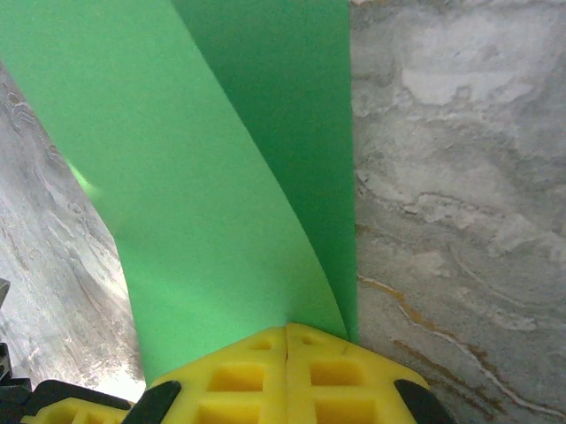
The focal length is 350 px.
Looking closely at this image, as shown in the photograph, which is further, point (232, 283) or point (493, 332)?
point (232, 283)

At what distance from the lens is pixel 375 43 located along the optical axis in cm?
6.8

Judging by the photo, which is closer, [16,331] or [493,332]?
[493,332]

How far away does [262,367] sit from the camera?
7.0 centimetres

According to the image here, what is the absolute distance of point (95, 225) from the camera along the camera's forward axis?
155 millimetres

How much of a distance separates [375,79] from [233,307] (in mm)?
74

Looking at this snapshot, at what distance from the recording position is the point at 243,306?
102 mm

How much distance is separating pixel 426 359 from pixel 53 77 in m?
0.17

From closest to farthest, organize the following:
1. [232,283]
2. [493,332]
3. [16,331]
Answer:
[493,332]
[232,283]
[16,331]

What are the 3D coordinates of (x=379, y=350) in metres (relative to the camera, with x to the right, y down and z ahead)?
(0.022, 0.032, 0.079)

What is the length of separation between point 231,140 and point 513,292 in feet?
0.23

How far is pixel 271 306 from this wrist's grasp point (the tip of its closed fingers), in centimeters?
1.1

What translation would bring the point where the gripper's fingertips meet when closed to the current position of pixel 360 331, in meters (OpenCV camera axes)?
(0.017, -0.007, -0.012)

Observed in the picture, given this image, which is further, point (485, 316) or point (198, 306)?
point (198, 306)

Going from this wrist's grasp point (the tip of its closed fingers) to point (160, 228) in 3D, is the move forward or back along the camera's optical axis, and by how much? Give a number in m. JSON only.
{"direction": "forward", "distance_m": 0.026}

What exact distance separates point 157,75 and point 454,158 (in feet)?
0.27

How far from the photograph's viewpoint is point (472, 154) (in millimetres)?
61

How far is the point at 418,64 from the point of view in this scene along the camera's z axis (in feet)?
0.21

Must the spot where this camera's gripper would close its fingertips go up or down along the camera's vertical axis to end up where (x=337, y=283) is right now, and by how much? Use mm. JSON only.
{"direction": "up", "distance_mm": 19}

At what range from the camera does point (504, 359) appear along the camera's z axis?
6.4cm

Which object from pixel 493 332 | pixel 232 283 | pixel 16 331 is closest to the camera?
pixel 493 332

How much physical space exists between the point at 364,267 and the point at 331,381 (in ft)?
0.08

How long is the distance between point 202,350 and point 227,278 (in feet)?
0.11

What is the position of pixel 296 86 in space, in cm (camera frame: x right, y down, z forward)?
(0.3, -2.8, 7.6)

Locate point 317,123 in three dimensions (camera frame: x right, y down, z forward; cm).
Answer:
(0.7, -2.0, 7.6)

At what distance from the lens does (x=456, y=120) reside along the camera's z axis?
62 mm

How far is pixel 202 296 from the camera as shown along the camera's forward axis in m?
0.11
